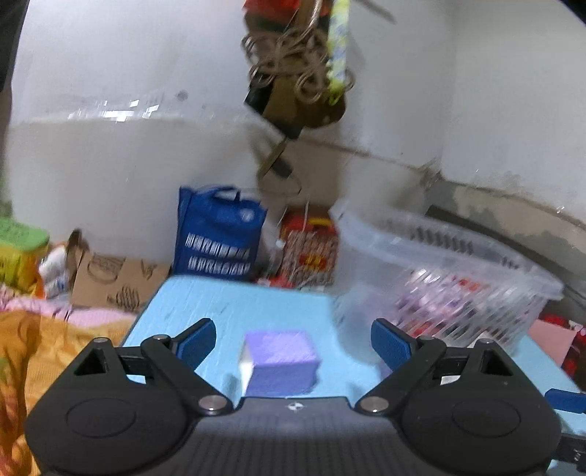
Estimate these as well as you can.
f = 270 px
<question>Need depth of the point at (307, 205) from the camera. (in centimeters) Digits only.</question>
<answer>99.1</answer>
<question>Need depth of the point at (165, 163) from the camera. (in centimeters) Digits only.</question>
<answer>73.1</answer>
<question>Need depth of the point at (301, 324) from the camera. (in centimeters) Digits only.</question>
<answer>30.1</answer>
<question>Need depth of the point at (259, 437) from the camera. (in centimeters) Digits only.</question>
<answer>4.9</answer>
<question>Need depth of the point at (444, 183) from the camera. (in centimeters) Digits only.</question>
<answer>118.2</answer>
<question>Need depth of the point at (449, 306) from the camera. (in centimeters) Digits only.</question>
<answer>20.9</answer>
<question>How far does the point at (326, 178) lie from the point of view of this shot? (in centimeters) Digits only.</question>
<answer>98.4</answer>
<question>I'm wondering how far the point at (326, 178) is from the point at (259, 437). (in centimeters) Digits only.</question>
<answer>100.4</answer>
